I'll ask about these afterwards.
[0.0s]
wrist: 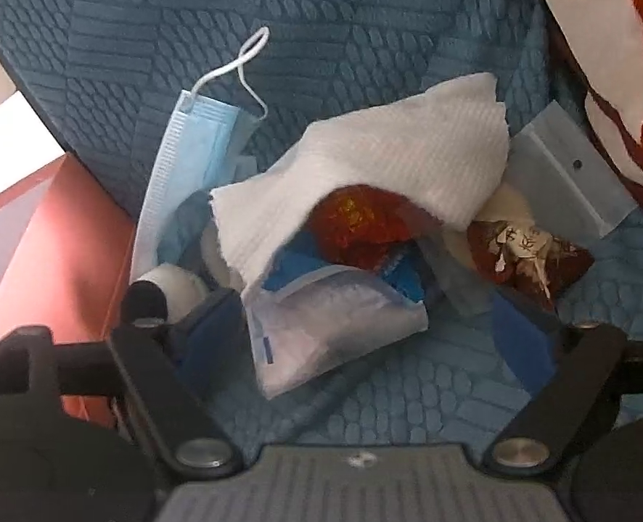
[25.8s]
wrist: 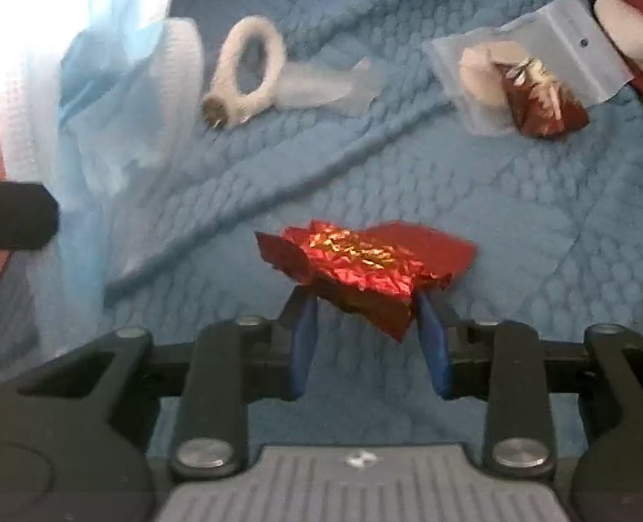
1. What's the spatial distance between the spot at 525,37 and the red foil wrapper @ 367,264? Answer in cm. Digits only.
24.3
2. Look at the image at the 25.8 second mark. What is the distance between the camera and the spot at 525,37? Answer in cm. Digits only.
30.5
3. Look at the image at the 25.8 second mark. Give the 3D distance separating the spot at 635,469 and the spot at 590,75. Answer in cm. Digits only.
30.4
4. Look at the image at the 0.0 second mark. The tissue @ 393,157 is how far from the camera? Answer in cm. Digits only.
24.8
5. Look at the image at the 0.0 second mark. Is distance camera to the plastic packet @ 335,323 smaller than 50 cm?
Yes.
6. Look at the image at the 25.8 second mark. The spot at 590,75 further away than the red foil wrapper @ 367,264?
Yes.
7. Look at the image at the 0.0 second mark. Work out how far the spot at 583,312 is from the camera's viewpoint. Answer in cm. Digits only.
24.9
